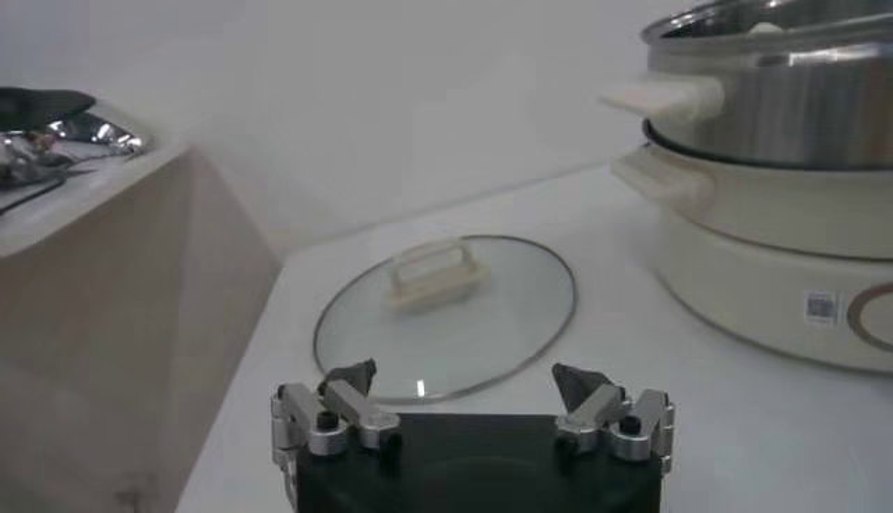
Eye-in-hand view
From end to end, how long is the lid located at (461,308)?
27.3 centimetres.
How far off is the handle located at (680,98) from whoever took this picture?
27.4 centimetres.
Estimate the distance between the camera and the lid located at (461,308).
47.3 centimetres.
